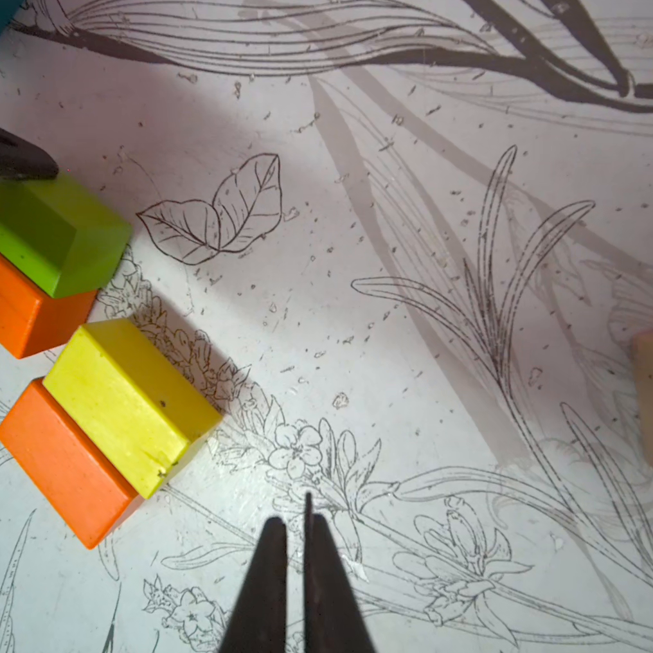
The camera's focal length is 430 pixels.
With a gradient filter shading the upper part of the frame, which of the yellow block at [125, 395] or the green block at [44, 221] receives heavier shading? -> the green block
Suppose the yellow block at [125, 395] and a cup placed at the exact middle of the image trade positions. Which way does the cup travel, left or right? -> left
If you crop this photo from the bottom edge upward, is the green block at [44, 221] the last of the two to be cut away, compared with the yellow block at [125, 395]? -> yes
